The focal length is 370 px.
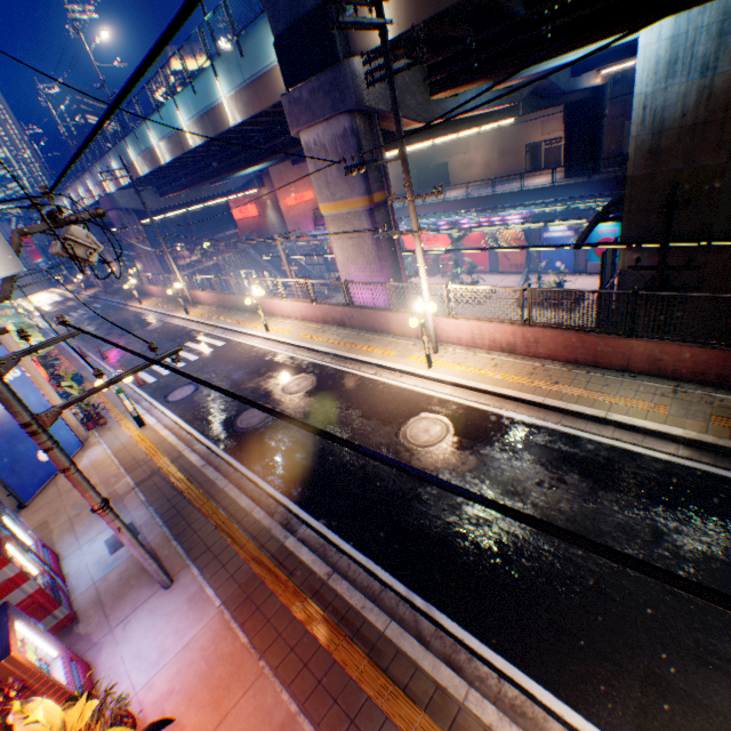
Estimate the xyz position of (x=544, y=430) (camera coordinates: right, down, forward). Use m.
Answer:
(4.31, 1.55, 8.80)

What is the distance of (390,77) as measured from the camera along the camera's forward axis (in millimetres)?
9031

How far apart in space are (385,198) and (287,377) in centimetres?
822

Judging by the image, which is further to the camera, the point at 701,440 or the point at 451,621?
the point at 701,440

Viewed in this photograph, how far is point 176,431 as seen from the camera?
12.8m

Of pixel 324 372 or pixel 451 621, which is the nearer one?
pixel 451 621

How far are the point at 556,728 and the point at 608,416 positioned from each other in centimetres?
605

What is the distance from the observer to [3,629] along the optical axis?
4.91m

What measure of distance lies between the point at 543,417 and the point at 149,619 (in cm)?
944

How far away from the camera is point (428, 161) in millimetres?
56281

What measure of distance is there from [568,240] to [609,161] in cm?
1940

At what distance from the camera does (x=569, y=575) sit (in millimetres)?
5961

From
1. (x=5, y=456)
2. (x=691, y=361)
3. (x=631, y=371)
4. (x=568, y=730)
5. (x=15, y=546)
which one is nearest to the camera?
(x=568, y=730)

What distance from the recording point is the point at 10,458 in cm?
1050

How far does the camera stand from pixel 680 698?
14.7ft

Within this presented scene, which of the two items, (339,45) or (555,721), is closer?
(555,721)

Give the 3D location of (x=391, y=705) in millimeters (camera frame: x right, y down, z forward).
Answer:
(346, 4569, 4914)

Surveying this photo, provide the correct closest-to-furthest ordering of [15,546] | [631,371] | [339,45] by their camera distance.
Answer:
[15,546] < [631,371] < [339,45]

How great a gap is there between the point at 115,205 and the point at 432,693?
42.5 metres

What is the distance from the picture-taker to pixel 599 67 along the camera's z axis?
23.1m

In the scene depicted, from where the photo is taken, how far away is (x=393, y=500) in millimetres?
8062

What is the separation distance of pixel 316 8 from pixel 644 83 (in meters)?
12.9

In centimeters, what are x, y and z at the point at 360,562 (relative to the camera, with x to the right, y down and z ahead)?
(-10, 378, 700)
